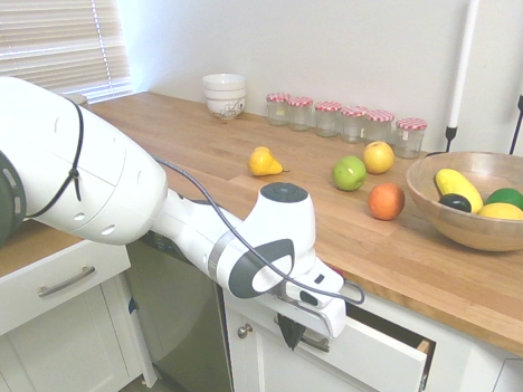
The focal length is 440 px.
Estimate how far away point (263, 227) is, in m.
0.58
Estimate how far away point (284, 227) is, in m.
0.59
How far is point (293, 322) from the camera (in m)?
0.77
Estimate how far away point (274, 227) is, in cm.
58.6
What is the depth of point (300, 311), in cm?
72.7
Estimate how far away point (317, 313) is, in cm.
70.1
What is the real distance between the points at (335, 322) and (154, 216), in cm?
36.3
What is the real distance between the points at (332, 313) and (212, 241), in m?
0.22
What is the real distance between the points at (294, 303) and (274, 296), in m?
0.04
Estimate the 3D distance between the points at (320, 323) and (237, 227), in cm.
22.4
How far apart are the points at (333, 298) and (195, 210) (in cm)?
24.5
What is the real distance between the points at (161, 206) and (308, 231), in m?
0.26
